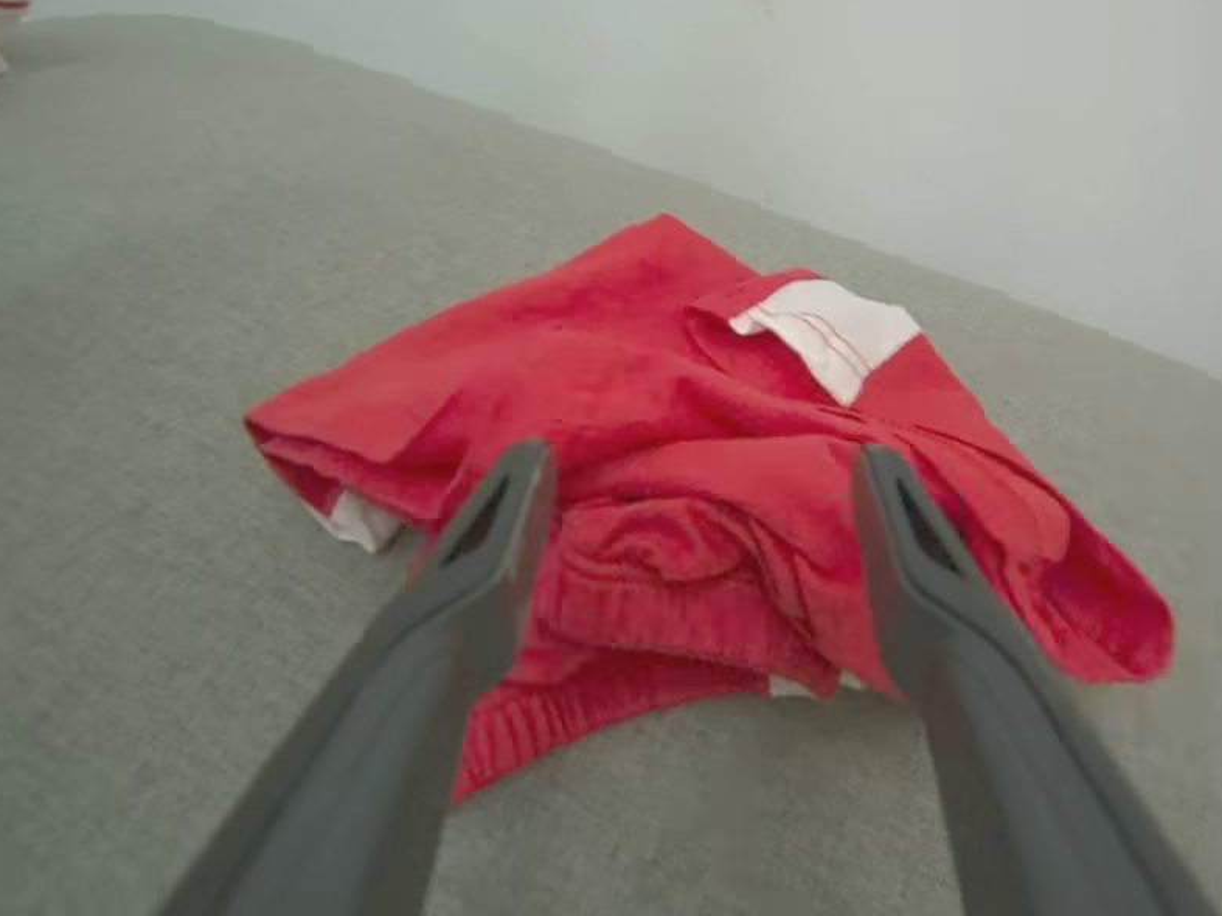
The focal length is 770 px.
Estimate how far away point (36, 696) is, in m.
0.154
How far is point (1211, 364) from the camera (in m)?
0.549
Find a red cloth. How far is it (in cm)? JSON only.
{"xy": [701, 569], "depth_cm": 13.4}
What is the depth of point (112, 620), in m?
0.168
